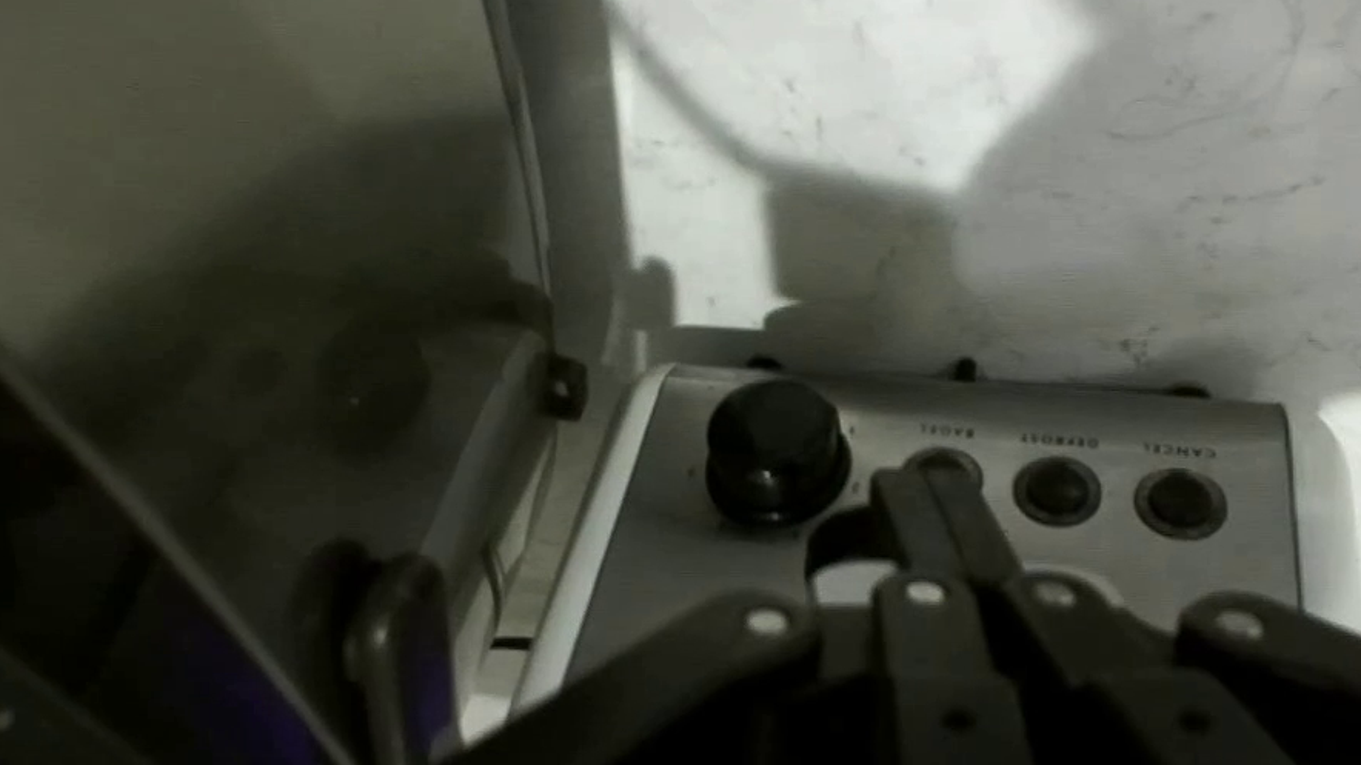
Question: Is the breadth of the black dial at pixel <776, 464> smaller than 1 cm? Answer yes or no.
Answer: No

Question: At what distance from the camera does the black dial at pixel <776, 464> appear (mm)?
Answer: Around 222 mm

